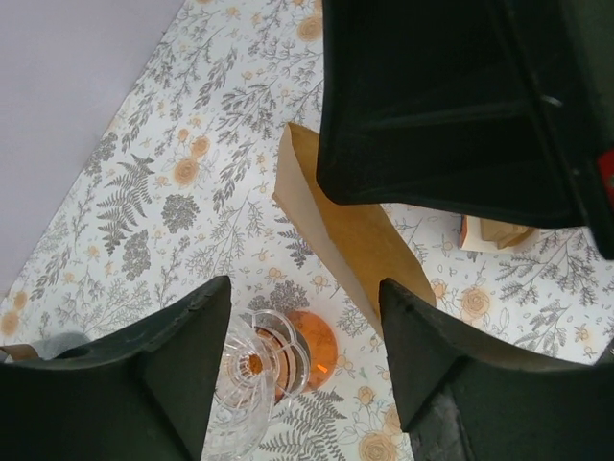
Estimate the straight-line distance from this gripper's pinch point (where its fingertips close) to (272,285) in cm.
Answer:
31.7

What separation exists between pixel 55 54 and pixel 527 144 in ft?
1.975

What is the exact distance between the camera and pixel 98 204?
57.6cm

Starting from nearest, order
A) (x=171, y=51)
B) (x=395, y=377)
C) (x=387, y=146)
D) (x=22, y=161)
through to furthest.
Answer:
(x=387, y=146)
(x=395, y=377)
(x=22, y=161)
(x=171, y=51)

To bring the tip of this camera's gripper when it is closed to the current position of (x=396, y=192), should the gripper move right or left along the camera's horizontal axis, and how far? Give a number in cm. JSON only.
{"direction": "right", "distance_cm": 2.6}

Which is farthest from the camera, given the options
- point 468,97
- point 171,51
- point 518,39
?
point 171,51

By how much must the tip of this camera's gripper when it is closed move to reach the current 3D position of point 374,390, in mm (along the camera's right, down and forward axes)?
(74, 150, 254)

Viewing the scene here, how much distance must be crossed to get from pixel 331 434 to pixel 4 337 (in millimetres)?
547

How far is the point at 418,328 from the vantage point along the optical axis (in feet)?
0.299

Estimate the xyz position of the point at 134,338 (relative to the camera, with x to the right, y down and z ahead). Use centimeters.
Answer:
(-3.8, 2.3, 8.2)

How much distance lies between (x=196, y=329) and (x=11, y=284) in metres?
0.685

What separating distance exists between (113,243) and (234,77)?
0.301 metres

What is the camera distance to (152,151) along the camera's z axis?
55.8cm

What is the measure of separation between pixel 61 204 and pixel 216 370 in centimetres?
61.5

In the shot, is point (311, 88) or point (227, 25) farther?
point (227, 25)

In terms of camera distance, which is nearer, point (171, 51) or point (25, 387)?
point (25, 387)

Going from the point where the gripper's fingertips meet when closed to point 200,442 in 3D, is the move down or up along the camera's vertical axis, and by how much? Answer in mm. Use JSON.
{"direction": "down", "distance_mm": 39}

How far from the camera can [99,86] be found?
556mm

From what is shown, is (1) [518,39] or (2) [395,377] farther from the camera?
(2) [395,377]

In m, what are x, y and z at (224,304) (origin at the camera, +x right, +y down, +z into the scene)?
(-0.030, 0.025, 0.133)

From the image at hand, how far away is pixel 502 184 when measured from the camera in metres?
0.075

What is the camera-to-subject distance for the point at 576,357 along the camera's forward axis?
351 mm

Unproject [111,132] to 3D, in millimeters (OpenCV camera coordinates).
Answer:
(-314, -163, 592)

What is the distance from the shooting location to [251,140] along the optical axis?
1.657 ft

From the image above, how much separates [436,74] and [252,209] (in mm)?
425

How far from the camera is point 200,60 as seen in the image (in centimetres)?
55.8

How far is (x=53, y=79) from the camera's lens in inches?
19.70
